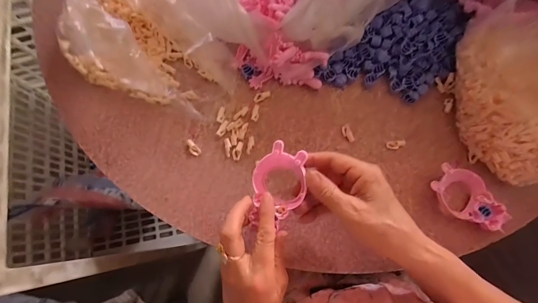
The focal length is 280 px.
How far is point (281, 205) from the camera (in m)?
0.272
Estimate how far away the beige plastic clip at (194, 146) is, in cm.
37.3
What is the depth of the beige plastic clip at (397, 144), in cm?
38.3
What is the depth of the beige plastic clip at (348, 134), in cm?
38.4
